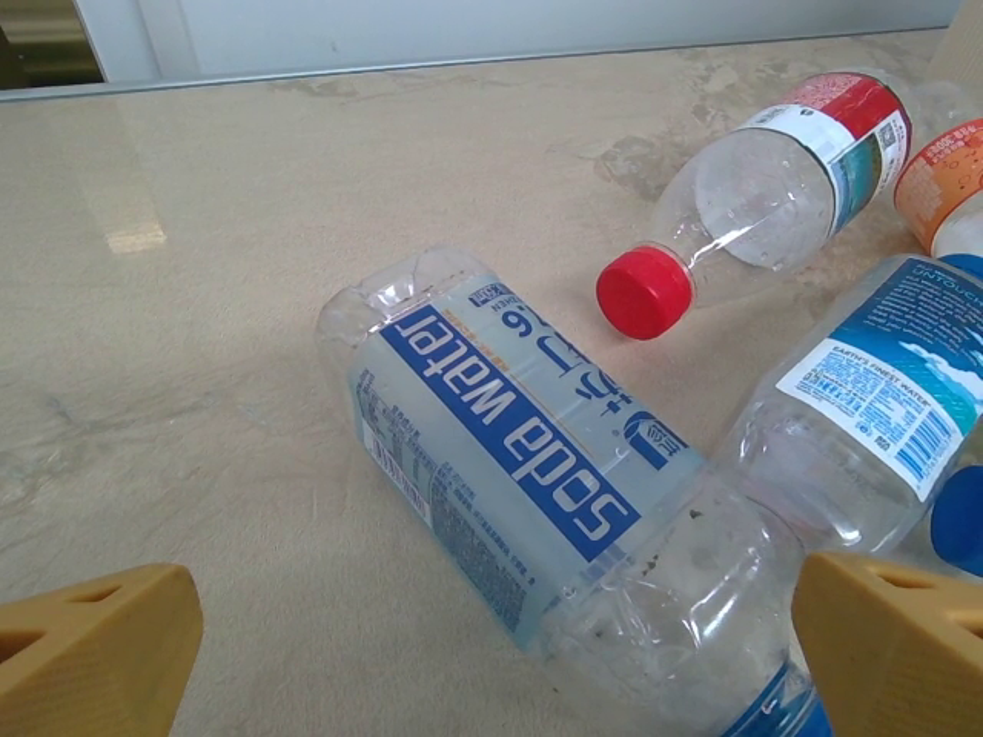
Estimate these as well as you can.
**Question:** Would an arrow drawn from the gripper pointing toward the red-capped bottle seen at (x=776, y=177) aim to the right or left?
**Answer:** right

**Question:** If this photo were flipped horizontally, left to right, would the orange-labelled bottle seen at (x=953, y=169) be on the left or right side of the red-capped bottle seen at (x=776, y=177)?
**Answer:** left

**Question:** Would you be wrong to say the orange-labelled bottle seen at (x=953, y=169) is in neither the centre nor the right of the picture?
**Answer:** yes

